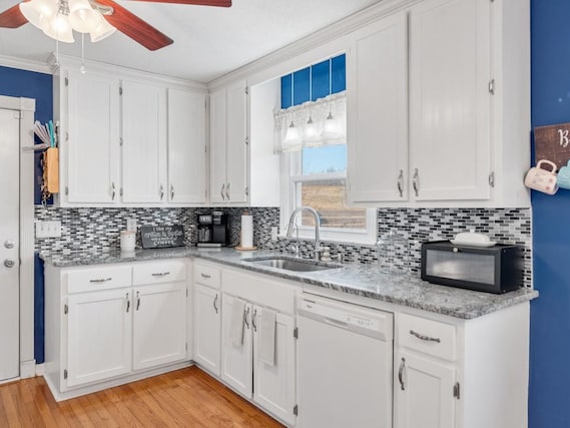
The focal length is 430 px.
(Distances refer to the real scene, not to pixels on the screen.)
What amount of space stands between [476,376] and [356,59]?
1730mm

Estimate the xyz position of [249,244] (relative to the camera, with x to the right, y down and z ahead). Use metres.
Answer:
(-0.30, 0.26, 3.64)

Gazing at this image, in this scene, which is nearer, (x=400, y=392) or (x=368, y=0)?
(x=400, y=392)

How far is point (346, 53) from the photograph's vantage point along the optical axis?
98.3 inches

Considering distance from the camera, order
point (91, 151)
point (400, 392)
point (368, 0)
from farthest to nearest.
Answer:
point (91, 151), point (368, 0), point (400, 392)

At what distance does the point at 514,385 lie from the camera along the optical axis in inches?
73.2

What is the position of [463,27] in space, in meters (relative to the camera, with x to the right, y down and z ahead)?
(0.80, -0.84, 1.89)

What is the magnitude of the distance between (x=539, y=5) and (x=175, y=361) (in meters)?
3.25

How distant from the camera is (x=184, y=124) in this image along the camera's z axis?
375 cm

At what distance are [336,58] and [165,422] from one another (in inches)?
103

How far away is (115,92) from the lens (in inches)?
134

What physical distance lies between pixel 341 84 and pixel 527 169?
1.45 meters

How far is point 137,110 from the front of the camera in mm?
3509

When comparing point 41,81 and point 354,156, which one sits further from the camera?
point 41,81

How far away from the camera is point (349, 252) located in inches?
114

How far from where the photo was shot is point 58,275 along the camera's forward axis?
9.66ft

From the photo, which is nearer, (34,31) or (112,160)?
(34,31)

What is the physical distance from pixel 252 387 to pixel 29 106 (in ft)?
8.76

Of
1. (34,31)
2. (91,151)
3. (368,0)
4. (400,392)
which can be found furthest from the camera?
(91,151)

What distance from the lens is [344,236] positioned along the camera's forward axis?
3.02 meters

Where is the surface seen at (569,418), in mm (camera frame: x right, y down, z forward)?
(1232, 884, 1814)

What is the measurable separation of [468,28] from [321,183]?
1.60 metres

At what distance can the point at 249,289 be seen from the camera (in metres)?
2.74
